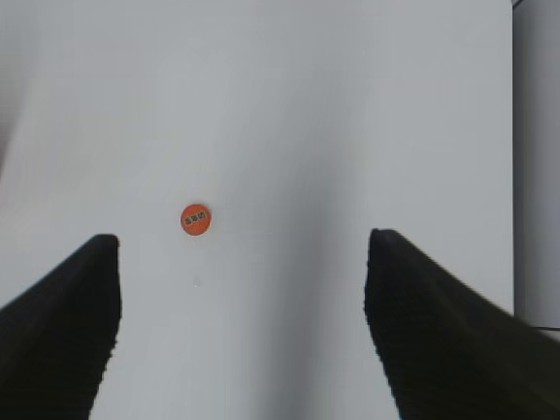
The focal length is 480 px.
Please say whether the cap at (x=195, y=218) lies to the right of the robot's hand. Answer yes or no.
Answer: No.
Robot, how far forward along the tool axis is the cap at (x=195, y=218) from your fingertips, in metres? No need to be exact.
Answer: 0.30 m in the pointing direction.
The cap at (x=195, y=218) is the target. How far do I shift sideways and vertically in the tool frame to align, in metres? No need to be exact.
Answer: You'd move 0.04 m to the left and 0.16 m down.
